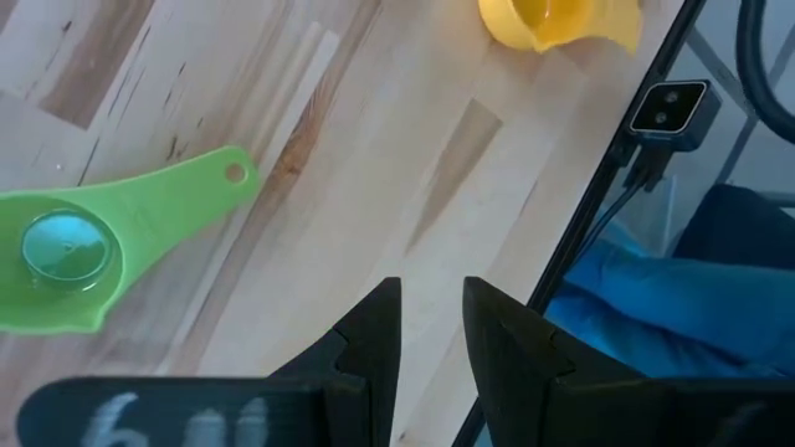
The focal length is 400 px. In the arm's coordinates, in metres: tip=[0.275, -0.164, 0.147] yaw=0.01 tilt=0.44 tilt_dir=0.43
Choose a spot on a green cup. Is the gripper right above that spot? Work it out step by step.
Green cup: pixel (75, 253)
Going straight down, the gripper lands at: (318, 217)
Offset right in the picture: about -0.127 m
Offset up in the picture: about -0.010 m
Picture right, in the arm's axes = (cos(yaw), sin(yaw)) = (cos(0.01), sin(0.01)) = (1.000, 0.010)
Picture up, in the arm's axes = (-sin(yaw), cos(yaw)) = (-0.010, 1.000)
Move = offset right * picture right + offset up * picture up = -0.127 * (1.000, 0.010) + (-0.010) * (-0.010, 1.000) = (-0.127, -0.011) m
Goal = tip + move = (0.275, -0.164) + (-0.127, -0.011) = (0.148, -0.175) m
Length of the move = sqrt((-0.127)^2 + (-0.011)^2) = 0.127 m
Lined up (within 0.02 m)? 0.127 >= 0.02, so no
